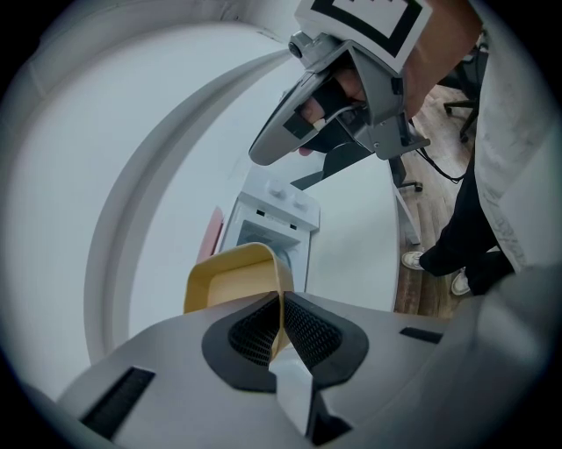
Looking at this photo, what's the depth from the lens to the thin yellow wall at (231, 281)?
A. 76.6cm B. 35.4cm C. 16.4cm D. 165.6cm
C
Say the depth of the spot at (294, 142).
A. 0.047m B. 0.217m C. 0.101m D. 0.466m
C
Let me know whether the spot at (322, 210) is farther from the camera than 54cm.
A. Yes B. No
B
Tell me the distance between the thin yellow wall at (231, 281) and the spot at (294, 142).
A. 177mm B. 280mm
A
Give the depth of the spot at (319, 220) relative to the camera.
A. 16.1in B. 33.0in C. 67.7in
A
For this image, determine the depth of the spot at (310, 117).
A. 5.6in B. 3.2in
B
